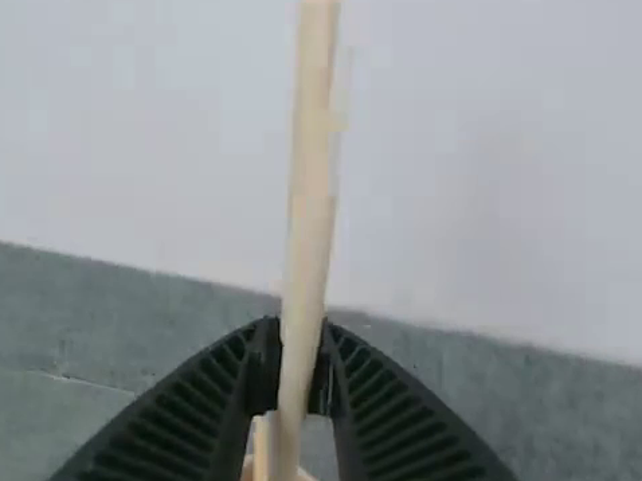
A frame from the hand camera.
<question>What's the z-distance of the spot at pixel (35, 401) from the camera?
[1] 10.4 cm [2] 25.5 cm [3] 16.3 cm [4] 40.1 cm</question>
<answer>[4] 40.1 cm</answer>
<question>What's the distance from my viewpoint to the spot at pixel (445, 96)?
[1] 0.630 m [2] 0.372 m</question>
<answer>[2] 0.372 m</answer>
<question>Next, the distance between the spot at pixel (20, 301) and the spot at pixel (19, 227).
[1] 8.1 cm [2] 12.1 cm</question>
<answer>[1] 8.1 cm</answer>
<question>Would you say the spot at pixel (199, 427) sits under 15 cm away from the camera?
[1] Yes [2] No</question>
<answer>[1] Yes</answer>
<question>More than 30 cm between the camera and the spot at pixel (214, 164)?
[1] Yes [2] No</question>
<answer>[1] Yes</answer>
